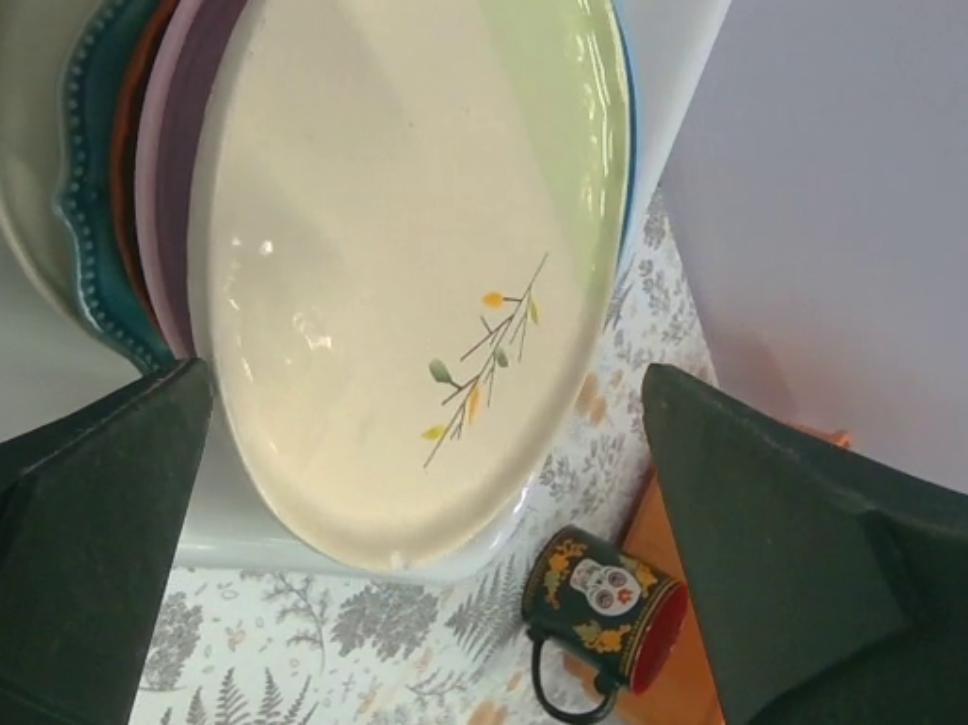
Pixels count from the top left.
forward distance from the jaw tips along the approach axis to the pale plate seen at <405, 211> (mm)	70
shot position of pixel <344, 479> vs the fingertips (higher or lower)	lower
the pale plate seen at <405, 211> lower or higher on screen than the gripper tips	higher
